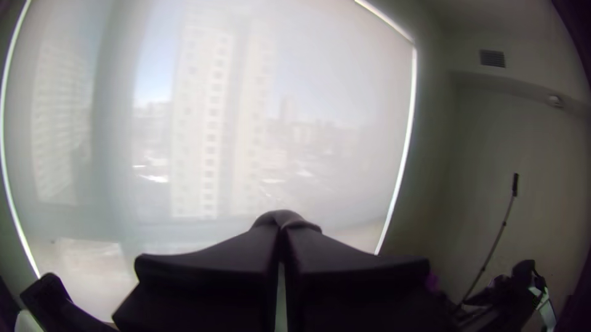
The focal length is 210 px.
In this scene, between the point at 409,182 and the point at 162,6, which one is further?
the point at 409,182

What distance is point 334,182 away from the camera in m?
0.874

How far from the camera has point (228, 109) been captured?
613 mm

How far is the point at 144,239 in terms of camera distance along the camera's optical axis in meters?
0.573

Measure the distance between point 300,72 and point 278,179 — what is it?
38.9cm

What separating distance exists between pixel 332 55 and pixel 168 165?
69.8 cm

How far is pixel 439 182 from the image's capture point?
4.591ft

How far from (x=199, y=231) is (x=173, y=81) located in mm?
487

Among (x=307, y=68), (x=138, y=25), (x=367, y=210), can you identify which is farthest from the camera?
(x=367, y=210)

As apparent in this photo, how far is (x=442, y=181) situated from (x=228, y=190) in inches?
67.70

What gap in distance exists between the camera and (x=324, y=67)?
0.713m

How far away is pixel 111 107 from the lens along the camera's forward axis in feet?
1.464

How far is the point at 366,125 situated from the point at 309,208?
1.443 ft

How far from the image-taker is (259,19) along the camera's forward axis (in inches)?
22.27

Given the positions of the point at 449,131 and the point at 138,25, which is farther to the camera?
the point at 449,131

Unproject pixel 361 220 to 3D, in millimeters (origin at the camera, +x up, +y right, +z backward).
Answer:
(-262, 423, -1031)

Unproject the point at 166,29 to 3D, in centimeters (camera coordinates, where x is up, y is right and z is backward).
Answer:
(41.3, -33.5, -45.5)

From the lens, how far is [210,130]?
607mm

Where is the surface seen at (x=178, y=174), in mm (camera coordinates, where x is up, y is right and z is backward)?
(-14, -310, -591)

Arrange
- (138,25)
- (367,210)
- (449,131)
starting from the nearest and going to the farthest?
1. (138,25)
2. (367,210)
3. (449,131)

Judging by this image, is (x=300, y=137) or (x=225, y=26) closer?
(x=225, y=26)

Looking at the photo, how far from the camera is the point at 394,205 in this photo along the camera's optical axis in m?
1.135

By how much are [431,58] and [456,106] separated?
53.8cm
